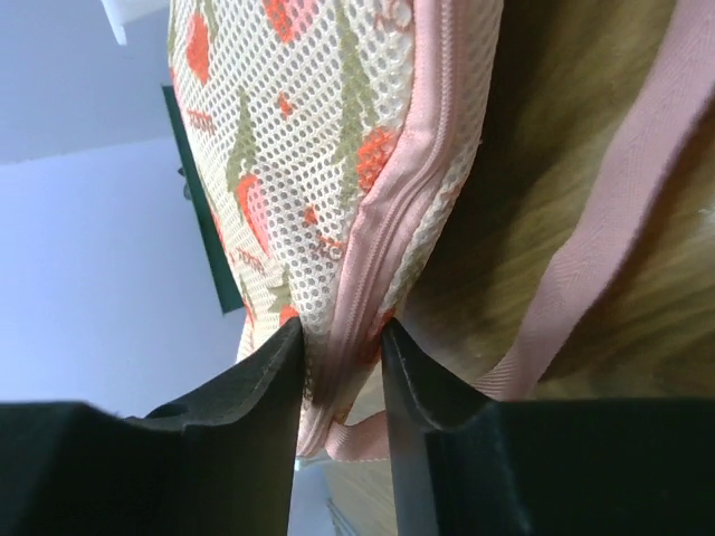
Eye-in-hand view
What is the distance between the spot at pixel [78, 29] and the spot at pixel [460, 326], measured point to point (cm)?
Roughly 65.2 cm.
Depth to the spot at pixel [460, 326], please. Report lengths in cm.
Maybe 17.8 cm.
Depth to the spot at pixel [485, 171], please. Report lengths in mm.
The depth is 138 mm.
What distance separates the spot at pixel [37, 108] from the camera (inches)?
Roughly 26.0 in from the viewpoint.
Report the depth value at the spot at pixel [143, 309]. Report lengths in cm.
Close to 75.7 cm.
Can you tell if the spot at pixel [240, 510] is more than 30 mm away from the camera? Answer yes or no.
yes
